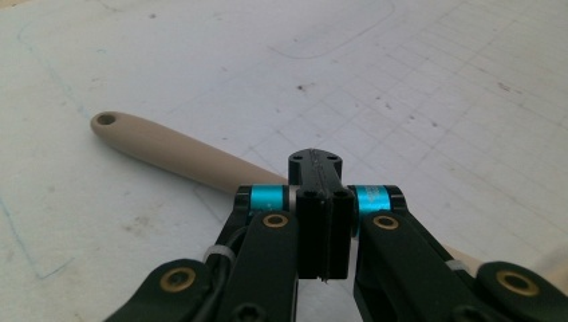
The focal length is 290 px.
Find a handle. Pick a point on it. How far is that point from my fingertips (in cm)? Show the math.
Where the fingertips would meet: at (308, 180), depth: about 11.4 cm
Handle: at (168, 144), depth: about 14.8 cm
Forward = object depth - fingertip depth = 14.8 - 11.4 = 3.4 cm
Right of the fingertips: about -6.9 cm
Down from the fingertips: about -1.6 cm
Distance = sqrt(forward^2 + right^2 + down^2) = sqrt(3.4^2 + (-6.9)^2 + (-1.6)^2) = 7.9 cm
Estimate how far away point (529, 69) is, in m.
0.220
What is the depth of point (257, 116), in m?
0.180
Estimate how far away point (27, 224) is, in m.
0.133
